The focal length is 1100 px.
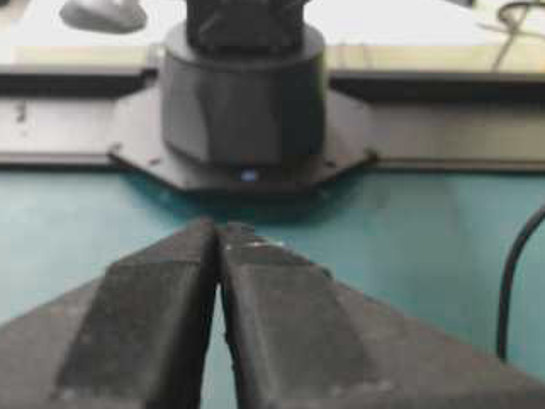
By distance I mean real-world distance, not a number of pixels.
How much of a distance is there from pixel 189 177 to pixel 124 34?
1.208 feet

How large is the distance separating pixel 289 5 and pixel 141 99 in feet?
0.763

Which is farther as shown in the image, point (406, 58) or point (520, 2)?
point (520, 2)

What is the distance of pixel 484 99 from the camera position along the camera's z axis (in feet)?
3.013

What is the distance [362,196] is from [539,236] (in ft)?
0.402

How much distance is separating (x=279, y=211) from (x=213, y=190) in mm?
48

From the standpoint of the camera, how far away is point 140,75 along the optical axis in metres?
0.908

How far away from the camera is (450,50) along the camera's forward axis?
1.067m

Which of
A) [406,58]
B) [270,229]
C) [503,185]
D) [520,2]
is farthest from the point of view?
[520,2]

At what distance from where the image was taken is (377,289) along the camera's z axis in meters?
0.673

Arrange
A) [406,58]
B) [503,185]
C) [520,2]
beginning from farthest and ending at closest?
1. [520,2]
2. [406,58]
3. [503,185]

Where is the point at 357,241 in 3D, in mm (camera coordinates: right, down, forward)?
(55, 24, 720)

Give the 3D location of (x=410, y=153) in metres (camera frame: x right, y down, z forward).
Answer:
(0.103, -0.038, 0.832)

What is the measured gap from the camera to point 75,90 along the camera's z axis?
91.0 cm

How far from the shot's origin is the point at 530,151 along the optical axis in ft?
2.758

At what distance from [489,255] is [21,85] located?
42.2 centimetres

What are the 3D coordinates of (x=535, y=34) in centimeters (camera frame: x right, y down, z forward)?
(25.8, -16.7, 109.3)

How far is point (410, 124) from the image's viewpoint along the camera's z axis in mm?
875

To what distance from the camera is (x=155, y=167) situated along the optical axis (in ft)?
2.482

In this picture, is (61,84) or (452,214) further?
(61,84)

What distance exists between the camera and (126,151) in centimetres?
77.7

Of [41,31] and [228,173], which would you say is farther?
[41,31]

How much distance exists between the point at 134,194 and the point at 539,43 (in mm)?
503
